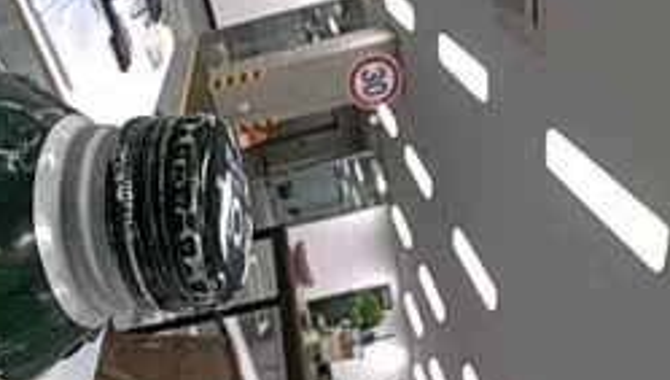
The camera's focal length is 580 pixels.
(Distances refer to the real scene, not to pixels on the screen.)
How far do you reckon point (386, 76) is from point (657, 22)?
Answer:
8.4 feet
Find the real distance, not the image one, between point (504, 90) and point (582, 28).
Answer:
4.4 feet
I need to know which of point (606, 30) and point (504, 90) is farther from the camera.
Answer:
point (504, 90)
